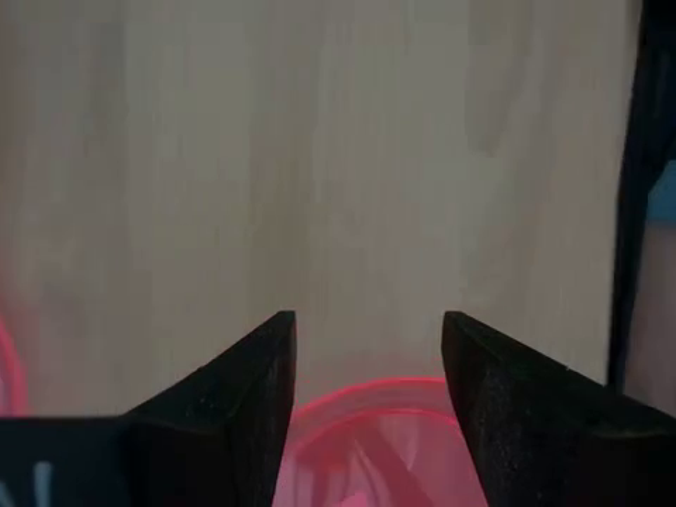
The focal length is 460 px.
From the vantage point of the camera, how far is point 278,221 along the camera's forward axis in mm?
210

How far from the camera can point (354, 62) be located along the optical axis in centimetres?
20.7

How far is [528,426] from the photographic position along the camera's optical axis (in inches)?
2.73

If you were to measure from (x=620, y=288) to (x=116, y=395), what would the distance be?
26.1 centimetres

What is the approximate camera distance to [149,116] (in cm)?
19.8

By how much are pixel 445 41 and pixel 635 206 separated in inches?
5.51

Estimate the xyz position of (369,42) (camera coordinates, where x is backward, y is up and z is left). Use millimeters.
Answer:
(-207, 96, -14)

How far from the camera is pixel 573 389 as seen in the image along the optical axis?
6.8 cm

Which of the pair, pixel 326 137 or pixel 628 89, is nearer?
pixel 326 137

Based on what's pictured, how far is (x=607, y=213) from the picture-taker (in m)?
0.239

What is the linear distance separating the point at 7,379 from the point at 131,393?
0.161 feet

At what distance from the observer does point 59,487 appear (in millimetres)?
35

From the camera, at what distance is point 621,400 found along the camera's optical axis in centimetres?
6.5

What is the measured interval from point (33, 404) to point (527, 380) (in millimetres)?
207

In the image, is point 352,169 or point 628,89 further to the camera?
point 628,89

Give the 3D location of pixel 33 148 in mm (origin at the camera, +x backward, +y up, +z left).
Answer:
(-189, 44, 128)

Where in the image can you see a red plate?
(368, 444)
